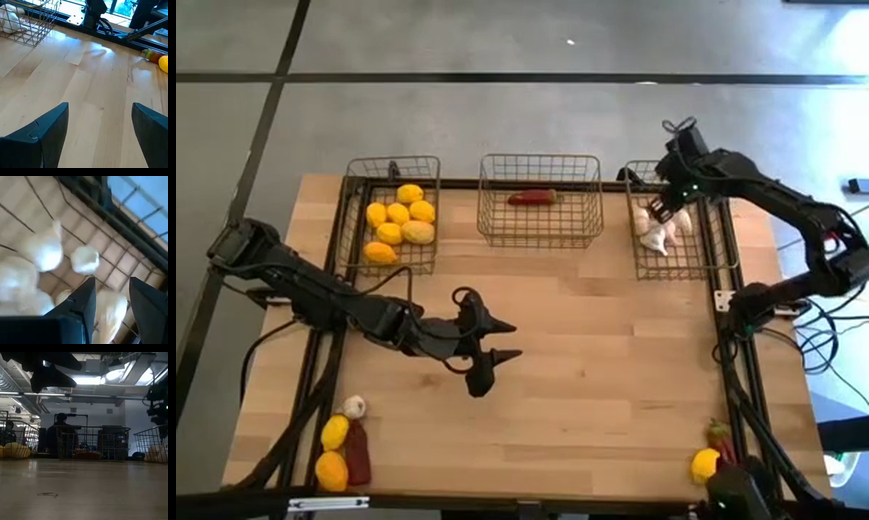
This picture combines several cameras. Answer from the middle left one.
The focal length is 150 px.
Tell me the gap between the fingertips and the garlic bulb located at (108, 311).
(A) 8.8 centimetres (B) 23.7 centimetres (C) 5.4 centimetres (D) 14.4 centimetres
A

